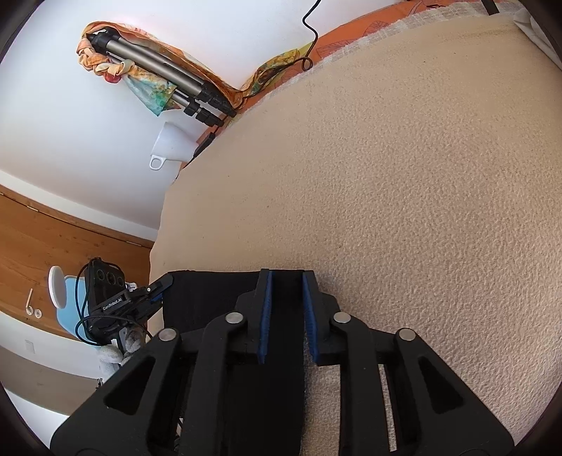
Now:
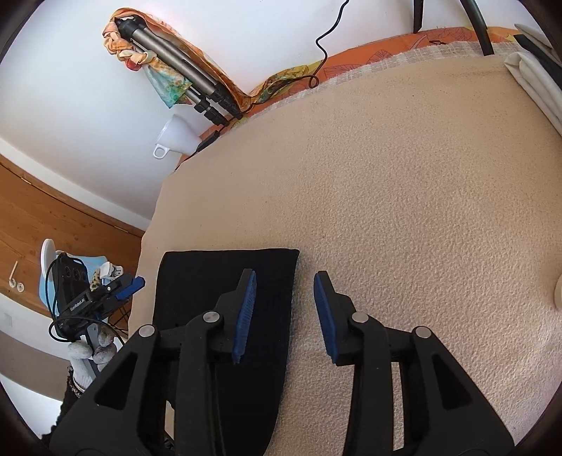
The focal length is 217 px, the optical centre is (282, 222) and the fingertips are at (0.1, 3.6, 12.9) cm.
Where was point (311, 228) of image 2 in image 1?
[323, 236]
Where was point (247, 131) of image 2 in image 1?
[242, 127]
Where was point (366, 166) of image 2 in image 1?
[383, 150]
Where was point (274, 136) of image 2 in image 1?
[269, 129]
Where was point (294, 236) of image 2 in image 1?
[303, 247]
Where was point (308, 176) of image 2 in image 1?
[313, 171]
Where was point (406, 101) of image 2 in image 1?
[418, 69]
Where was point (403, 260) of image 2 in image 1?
[444, 271]
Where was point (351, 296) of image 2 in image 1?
[378, 320]
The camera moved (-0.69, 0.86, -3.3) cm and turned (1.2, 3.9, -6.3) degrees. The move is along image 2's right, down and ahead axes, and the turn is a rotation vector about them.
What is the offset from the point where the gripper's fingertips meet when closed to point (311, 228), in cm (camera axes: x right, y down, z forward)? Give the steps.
Same point in image 1: (323, 236)
Lens distortion: small
With the camera's turn undone = (323, 236) rotated by (-1.2, -3.9, 6.3) degrees = (306, 244)
Disparity in y = 244 - 228 = 16 px
Pixels from centre = 244 - 222 = 22 px
Depth = (focal length · move down - pixels from centre · move ahead) / disparity = (217 · 0.86 - 22 · (-3.3)) / 16 = (186.62 - (-72.6)) / 16 = 259.22 / 16 = 16.2 cm
Right of the camera = (x - centre x) · depth / focal length = (311 - 282) · 16.2 / 217 = 2.2 cm
Down from the camera = (y - centre y) · depth / focal length = (228 - 222) · 16.2 / 217 = 0.4 cm
From the fingertips = (right, down, depth) - fingertips = (2.2, 0.4, 16.2) - (0.1, 3.6, 12.9) = (2.1, -3.2, 3.3) cm
If I closed now, would that point be between the fingertips? no
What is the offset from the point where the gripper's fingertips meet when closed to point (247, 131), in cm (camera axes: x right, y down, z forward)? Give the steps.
Same point in image 1: (242, 127)
Lens distortion: small
With the camera's turn undone = (242, 127) rotated by (-1.2, -3.9, 6.3) degrees = (238, 127)
Disparity in x = 238 - 247 = -9 px, too small to triangulate
Estimated depth ≈ 29.2 cm
Right of the camera ≈ -5.1 cm
Down from the camera ≈ -13.3 cm
From the fingertips = (right, down, depth) - fingertips = (-5.1, -13.3, 29.2) - (0.1, 3.6, 12.9) = (-5.2, -16.9, 16.3) cm
If I closed now, would that point be between the fingertips? no
